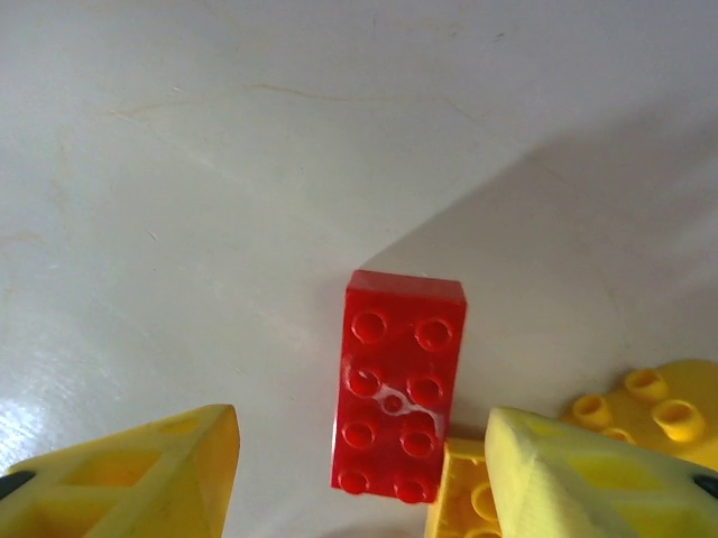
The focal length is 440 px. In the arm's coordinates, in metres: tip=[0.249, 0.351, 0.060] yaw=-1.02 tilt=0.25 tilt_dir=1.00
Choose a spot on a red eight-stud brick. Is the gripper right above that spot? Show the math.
Red eight-stud brick: at (397, 388)
Spot straight below the gripper: (371, 378)
Error right in the image ≈ 0.006 m
Error up in the image ≈ -0.003 m
Image right, in the arm's axes = (cos(yaw), sin(yaw)) = (cos(-1.02), sin(-1.02)) = (0.523, -0.852)
Image up, in the arm's axes = (-sin(yaw), cos(yaw)) = (0.852, 0.523)
Move = error right × image right + error up × image up = 0.006 × (0.523, -0.852) + (-0.003) × (0.852, 0.523) = (0.001, -0.007) m
New position = tip + move = (0.249, 0.351) + (0.001, -0.007) = (0.250, 0.344) m
Length of the move = √(0.001² + (-0.007)²) = 0.007 m
Lined up (within 0.02 m)? 0.007 < 0.02, so yes
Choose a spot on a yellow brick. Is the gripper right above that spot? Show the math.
Yellow brick: at (465, 495)
Spot straight below the gripper: (371, 378)
Error right in the image ≈ 0.026 m
Error up in the image ≈ -0.036 m
Image right, in the arm's axes = (cos(yaw), sin(yaw)) = (cos(-1.02), sin(-1.02)) = (0.523, -0.852)
Image up, in the arm's axes = (-sin(yaw), cos(yaw)) = (0.852, 0.523)
Move = error right × image right + error up × image up = 0.026 × (0.523, -0.852) + (-0.036) × (0.852, 0.523) = (-0.017, -0.041) m
New position = tip + move = (0.249, 0.351) + (-0.017, -0.041) = (0.232, 0.310) m
Length of the move = √((-0.017)² + (-0.041)²) = 0.044 m
Lined up (within 0.02 m)? 0.044 ≥ 0.02, so no
